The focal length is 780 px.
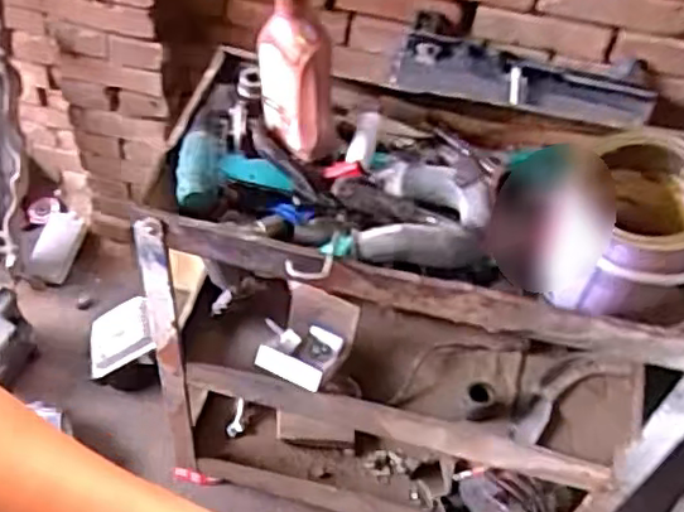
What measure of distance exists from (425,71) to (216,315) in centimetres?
61.1

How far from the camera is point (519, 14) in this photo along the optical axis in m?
1.48

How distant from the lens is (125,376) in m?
1.68

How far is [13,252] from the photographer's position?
1.80 m

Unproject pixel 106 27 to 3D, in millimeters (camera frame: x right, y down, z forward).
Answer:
(-465, -433, 1551)

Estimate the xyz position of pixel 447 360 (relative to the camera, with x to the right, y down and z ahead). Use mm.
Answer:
(174, 187, 1368)

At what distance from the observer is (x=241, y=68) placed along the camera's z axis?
1.21 m

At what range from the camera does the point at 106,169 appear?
181.6 cm

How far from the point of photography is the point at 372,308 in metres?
1.37

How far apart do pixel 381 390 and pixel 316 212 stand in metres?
0.40

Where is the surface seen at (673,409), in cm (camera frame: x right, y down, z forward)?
(40.2, 19.8, 101.5)

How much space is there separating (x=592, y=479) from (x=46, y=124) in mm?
1482

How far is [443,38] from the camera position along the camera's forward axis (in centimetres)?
150.7

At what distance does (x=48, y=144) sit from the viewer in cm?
198.7

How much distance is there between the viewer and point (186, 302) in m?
1.29

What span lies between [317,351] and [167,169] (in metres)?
0.38
